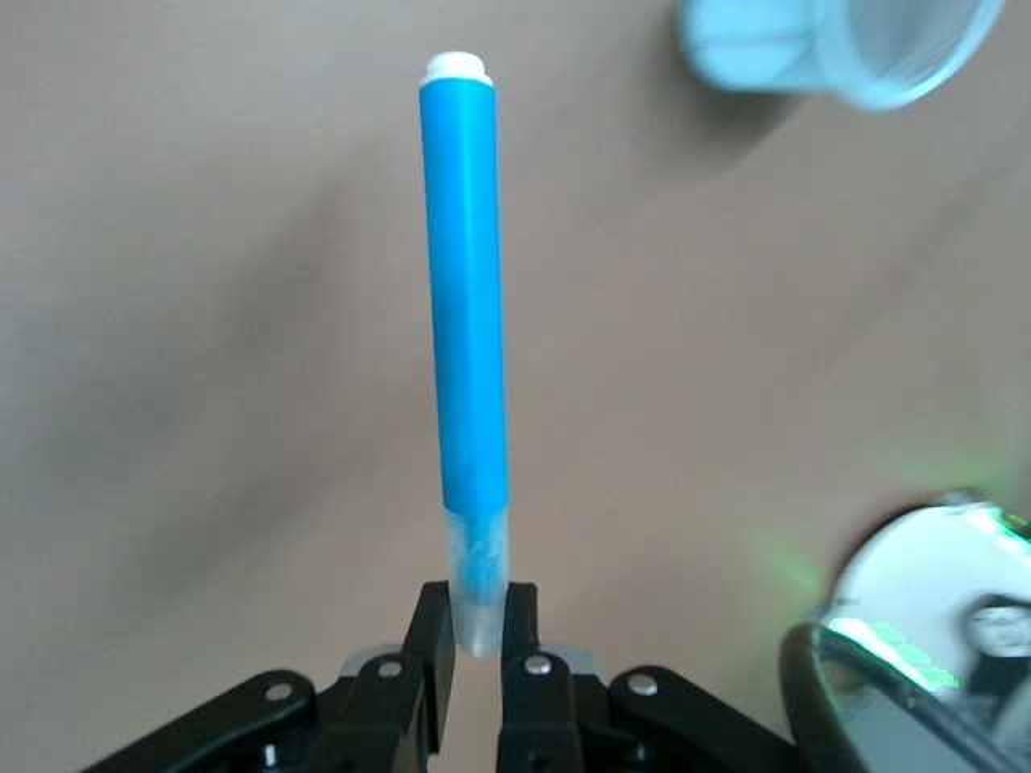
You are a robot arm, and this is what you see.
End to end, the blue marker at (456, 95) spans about 13 cm.
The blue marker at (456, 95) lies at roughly 11 cm from the camera.
